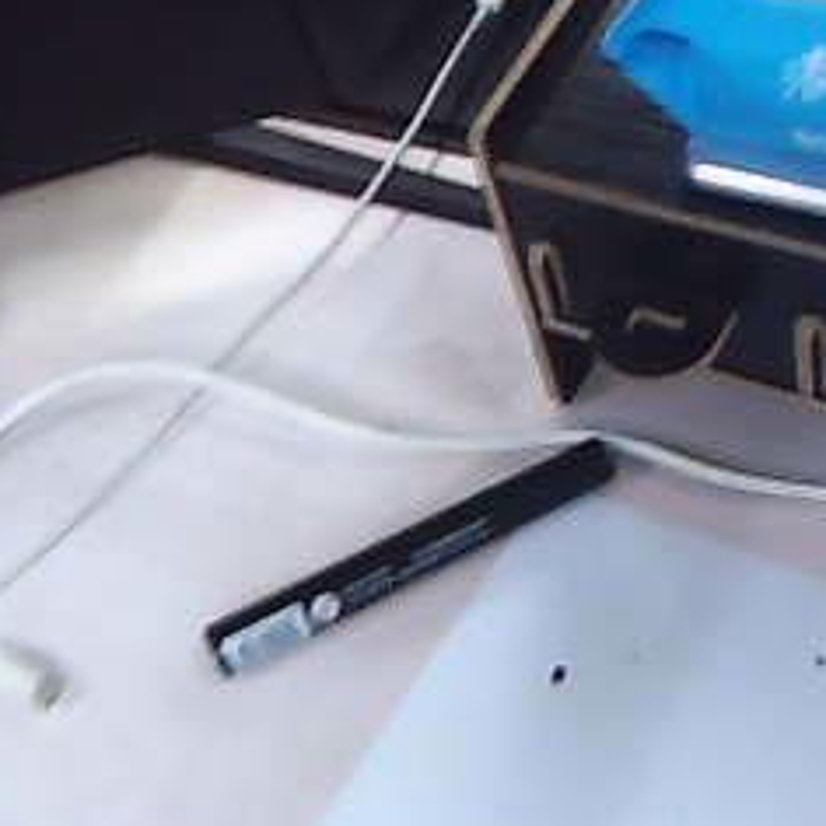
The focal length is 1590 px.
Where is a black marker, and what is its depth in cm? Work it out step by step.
Pixel: (295, 614)
Edge pixels: (214, 654), (610, 461)
Span in the image = sqrt((610 - 214)**2 + (654 - 461)**2) = 441 px
Physical span ~ 13.7 cm
Distance = focal length * physical span / span in the image = 1590 * 13.7 / 441 = 49.4 cm
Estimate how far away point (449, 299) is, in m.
0.562
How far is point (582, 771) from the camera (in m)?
0.453
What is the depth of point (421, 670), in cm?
48.5
